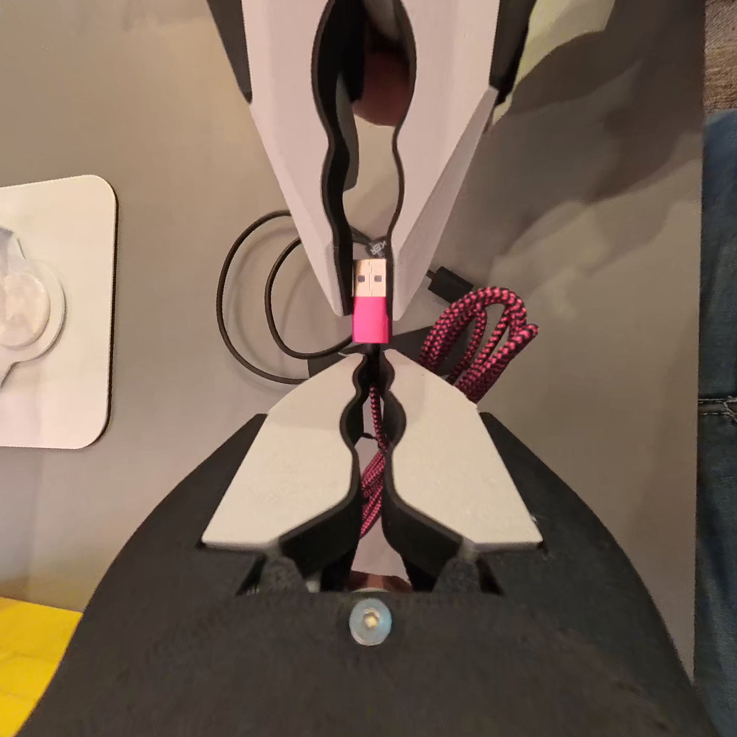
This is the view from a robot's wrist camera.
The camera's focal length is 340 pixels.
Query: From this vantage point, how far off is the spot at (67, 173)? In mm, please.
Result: Around 308 mm
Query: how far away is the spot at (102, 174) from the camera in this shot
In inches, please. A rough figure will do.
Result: Around 12 in
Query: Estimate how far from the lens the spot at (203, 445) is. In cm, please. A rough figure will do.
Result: Around 26 cm
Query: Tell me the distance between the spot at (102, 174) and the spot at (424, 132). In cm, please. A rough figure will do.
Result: Around 33 cm
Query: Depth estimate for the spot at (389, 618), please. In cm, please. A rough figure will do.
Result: Around 5 cm
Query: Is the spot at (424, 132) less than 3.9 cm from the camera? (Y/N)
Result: N
